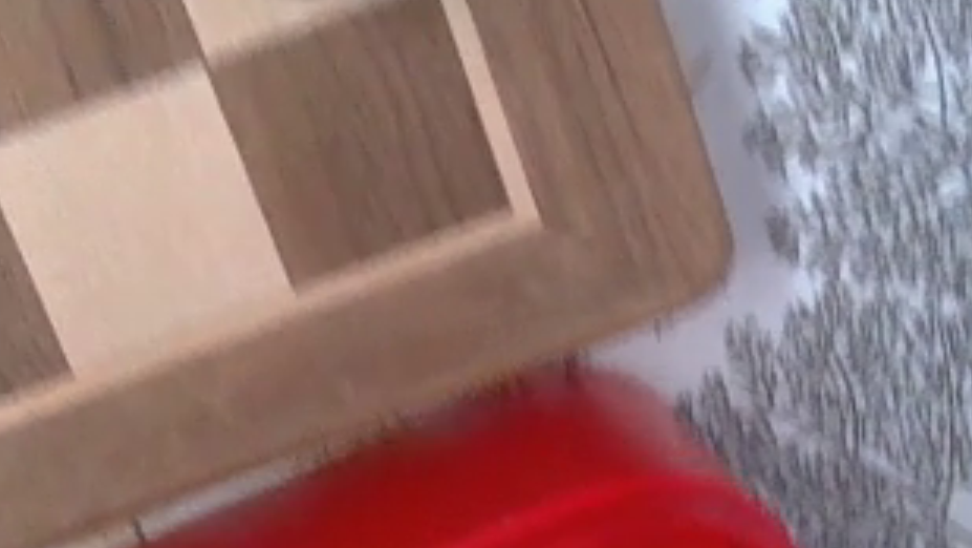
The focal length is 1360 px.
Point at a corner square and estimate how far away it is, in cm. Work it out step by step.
Position in the image: (357, 130)
Opposite edges: (253, 179), (470, 95)
Span in pixels = √((470 − 253)² + (179 − 95)²) = 233 px
Physical span ≈ 2.9 cm
Depth = focal length × physical span ÷ span in pixels = 1360 × 2.9 ÷ 233 = 16.9 cm
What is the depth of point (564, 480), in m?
0.16
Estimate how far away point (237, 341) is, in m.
0.17
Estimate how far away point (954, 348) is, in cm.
21.3
